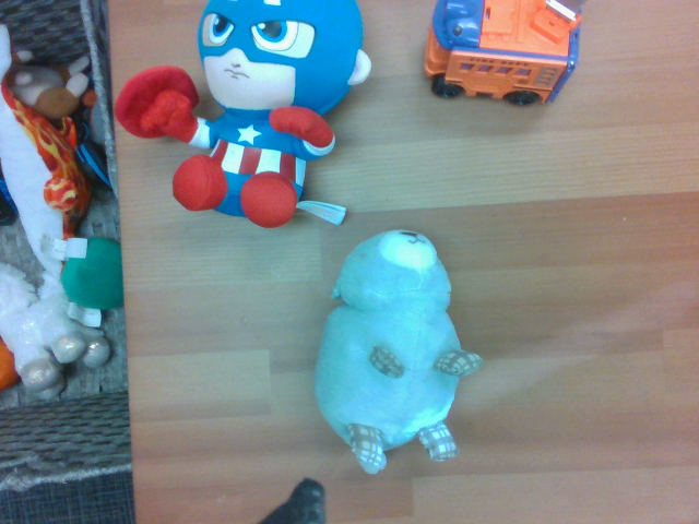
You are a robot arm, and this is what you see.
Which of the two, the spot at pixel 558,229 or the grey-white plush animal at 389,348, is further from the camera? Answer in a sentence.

Between the spot at pixel 558,229 and the grey-white plush animal at 389,348, the more distant from the lens is the spot at pixel 558,229.

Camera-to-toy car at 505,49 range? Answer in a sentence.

From the lens, the toy car at 505,49 is about 38.8 centimetres away.

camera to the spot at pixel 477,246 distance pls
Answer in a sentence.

The spot at pixel 477,246 appears at a camera distance of 43.9 centimetres.

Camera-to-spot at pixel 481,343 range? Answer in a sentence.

The z-distance from the camera to the spot at pixel 481,343 is 43.4 centimetres.

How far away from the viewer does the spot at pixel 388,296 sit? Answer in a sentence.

The spot at pixel 388,296 has a depth from the camera of 38.3 centimetres.

